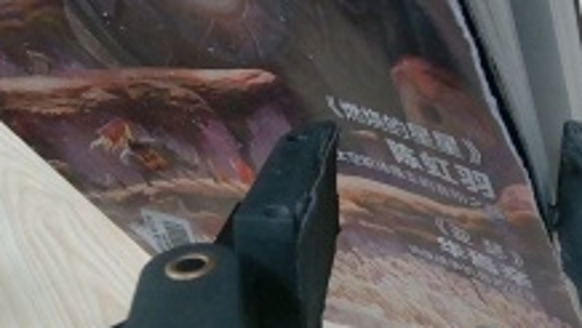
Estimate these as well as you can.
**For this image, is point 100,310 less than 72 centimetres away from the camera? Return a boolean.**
true

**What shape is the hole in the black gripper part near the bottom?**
It's round, looking oval from this angle.

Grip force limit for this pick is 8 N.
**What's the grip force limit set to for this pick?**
8 N

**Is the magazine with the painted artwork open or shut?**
It's shut, with its printed cover facing the camera.

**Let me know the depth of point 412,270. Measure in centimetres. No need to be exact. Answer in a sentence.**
The camera's distance to point 412,270 comes out to 16 centimetres.

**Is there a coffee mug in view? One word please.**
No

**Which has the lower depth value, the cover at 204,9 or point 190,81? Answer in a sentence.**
In this photo, of the cover at 204,9 and point 190,81, the one closer to the camera is the cover at 204,9.

